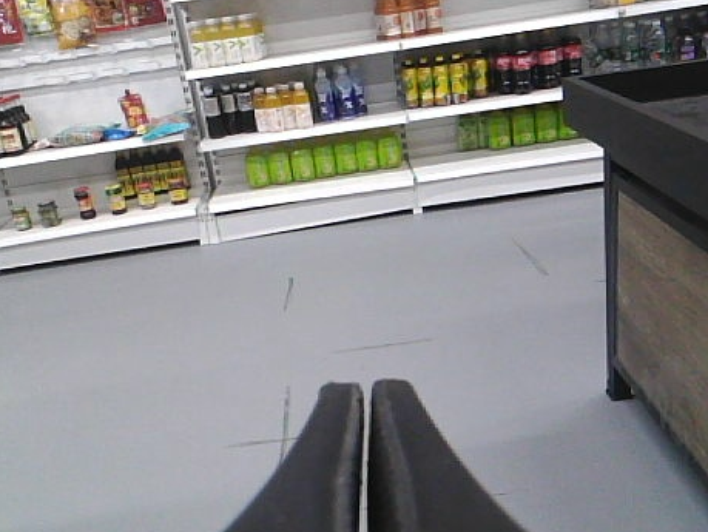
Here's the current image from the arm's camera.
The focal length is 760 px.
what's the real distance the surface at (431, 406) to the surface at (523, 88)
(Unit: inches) Approximately 73.7 inches
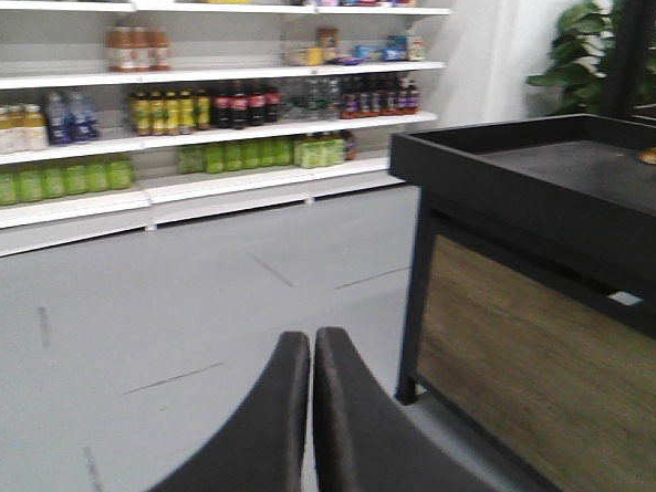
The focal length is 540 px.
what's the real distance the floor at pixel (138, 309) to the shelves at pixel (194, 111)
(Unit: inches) Approximately 47.8 inches
